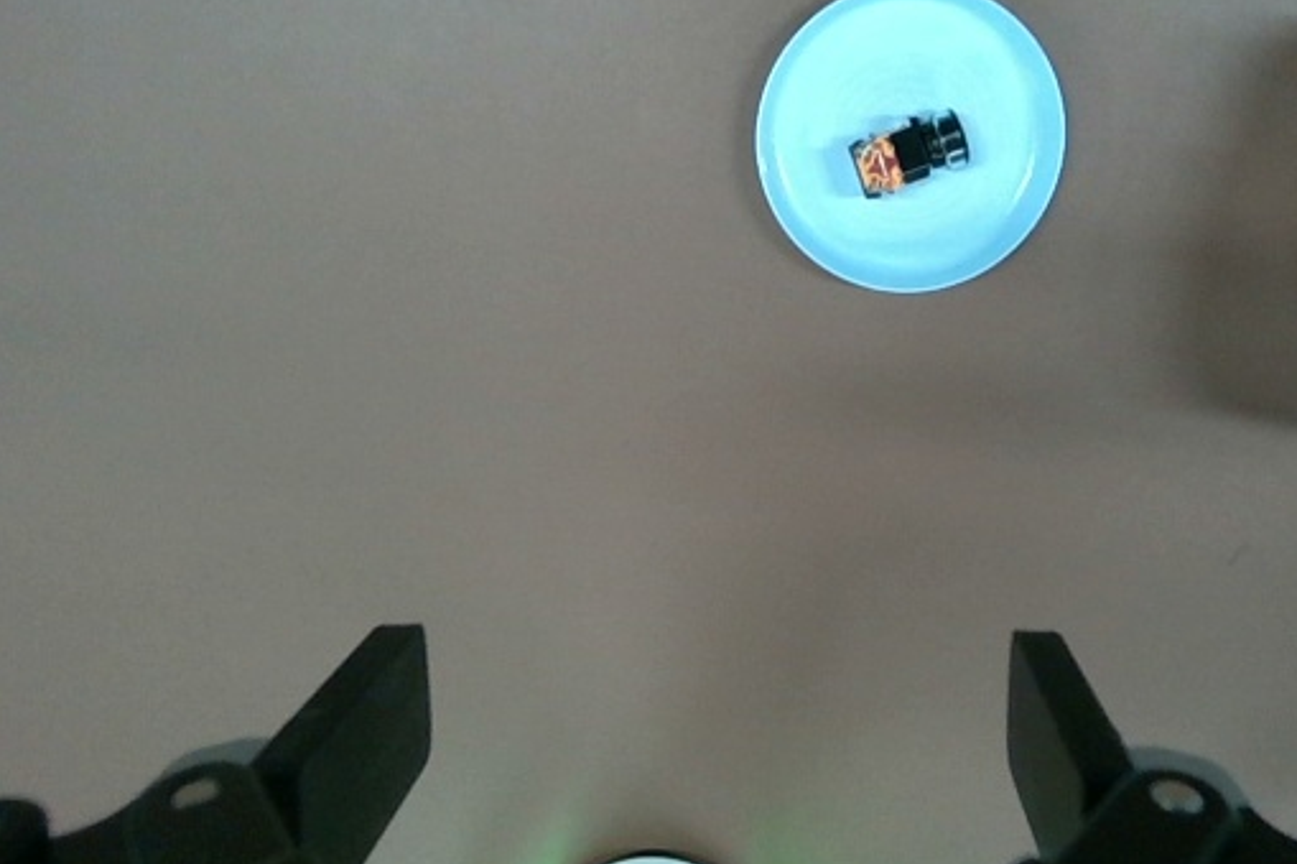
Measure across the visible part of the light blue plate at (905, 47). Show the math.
Physical size ≈ 18.5 cm
Edge pixels: (758, 136), (1063, 136)
Apparent size = 1063 - 758 = 305 px
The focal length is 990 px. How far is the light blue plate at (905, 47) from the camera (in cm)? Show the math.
Depth = focal length · physical size / apparent size = 990 · 18.5 / 305 = 60.0 cm
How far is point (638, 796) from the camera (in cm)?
71.0
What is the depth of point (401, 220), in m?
0.617
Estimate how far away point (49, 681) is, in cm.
68.1
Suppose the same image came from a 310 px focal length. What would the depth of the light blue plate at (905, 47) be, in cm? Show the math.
Depth = focal length · physical size / apparent size = 310 · 18.5 / 305 = 18.8 cm
